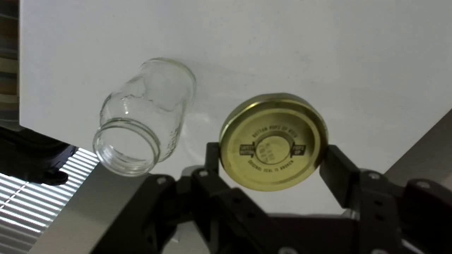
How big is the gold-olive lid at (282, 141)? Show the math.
True size ≈ 6.6 cm
Edges: (219, 145), (327, 139)
Size in pixels = sqrt((327 - 219)^2 + (145 - 139)^2) = 108 px
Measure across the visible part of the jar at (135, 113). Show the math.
True size ≈ 8.1 cm
Edges: (104, 102), (180, 129)
Size in pixels = sqrt((180 - 104)^2 + (129 - 102)^2) = 81 px
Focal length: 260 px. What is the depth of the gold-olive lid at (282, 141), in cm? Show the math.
Depth = focal length * true size / size in pixels = 260 * 6.6 / 108 = 15.9 cm
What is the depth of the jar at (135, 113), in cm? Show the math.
Depth = focal length * true size / size in pixels = 260 * 8.1 / 81 = 26.0 cm
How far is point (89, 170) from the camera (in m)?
0.976
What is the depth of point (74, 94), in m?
0.404
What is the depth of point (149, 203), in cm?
9.8
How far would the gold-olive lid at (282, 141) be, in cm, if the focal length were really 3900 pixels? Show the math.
Depth = focal length * true size / size in pixels = 3900 * 6.6 / 108 = 238.3 cm
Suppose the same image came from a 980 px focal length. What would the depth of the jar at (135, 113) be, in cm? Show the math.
Depth = focal length * true size / size in pixels = 980 * 8.1 / 81 = 98.0 cm
